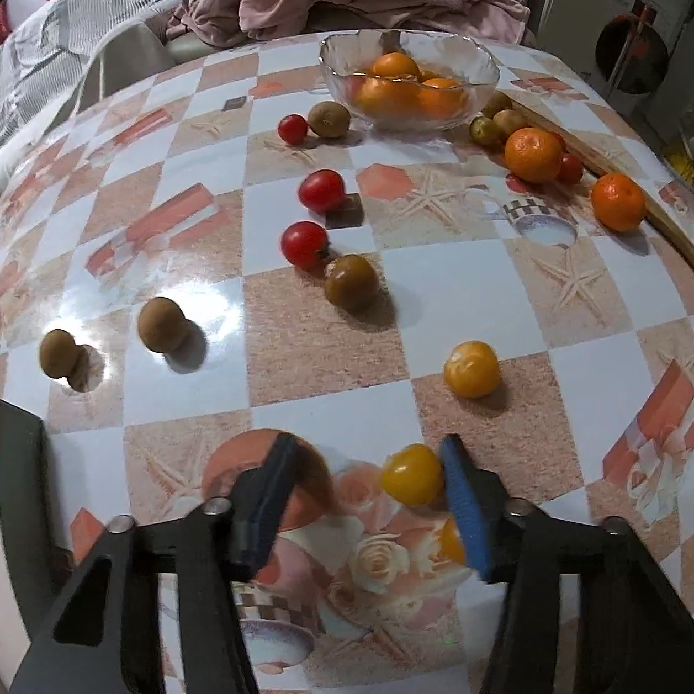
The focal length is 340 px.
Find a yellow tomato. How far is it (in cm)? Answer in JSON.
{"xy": [471, 371], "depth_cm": 12.0}
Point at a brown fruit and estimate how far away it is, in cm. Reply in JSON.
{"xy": [351, 286], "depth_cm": 13.2}
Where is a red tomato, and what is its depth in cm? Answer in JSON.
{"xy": [321, 191], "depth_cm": 15.3}
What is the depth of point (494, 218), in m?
0.168
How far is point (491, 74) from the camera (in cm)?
16.8
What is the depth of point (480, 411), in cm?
13.2
